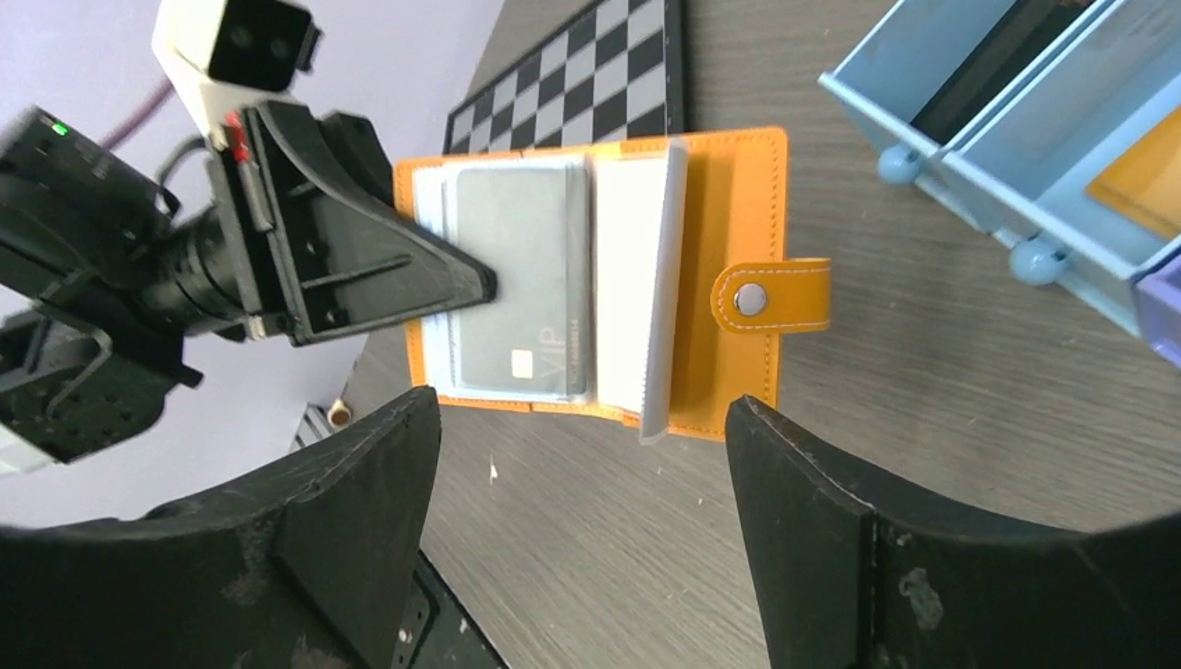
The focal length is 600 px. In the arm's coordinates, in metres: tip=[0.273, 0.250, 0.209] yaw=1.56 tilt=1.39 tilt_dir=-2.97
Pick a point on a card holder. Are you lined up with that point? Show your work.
Card holder: at (736, 296)
Where the gripper would land if lowered vertically: (879, 501)
Gap right in the picture: about 0.026 m (measured in the arm's xy plane; from this camera angle, the point appears left of the landing spot)
Gap up in the picture: about 0.036 m
Picture right, in the arm's axes = (cos(yaw), sin(yaw)) = (cos(1.56), sin(1.56)) = (0.011, 1.000)
Picture up, in the arm's axes = (-sin(yaw), cos(yaw)) = (-1.000, 0.011)
Move = gap right * picture right + gap up * picture up = 0.026 * (0.011, 1.000) + 0.036 * (-1.000, 0.011) = (-0.036, 0.026) m
New position = tip + move = (0.273, 0.250) + (-0.036, 0.026) = (0.237, 0.276) m
Distance to move = sqrt((-0.036)^2 + 0.026^2) = 0.044 m
Lined up (within 0.02 m)? 0.044 >= 0.02, so no
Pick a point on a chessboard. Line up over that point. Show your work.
Chessboard: at (592, 89)
Where the gripper would land if lowered vertically: (879, 501)
Gap right in the picture: about -0.151 m
Gap up in the picture: about 0.341 m
Picture right, in the arm's axes = (cos(yaw), sin(yaw)) = (cos(1.56), sin(1.56)) = (0.011, 1.000)
Picture up, in the arm's axes = (-sin(yaw), cos(yaw)) = (-1.000, 0.011)
Move = gap right * picture right + gap up * picture up = -0.151 * (0.011, 1.000) + 0.341 * (-1.000, 0.011) = (-0.343, -0.147) m
New position = tip + move = (0.273, 0.250) + (-0.343, -0.147) = (-0.070, 0.103) m
Distance to move = sqrt((-0.343)^2 + (-0.147)^2) = 0.373 m
Already lined up (within 0.02 m)? 0.373 >= 0.02, so no
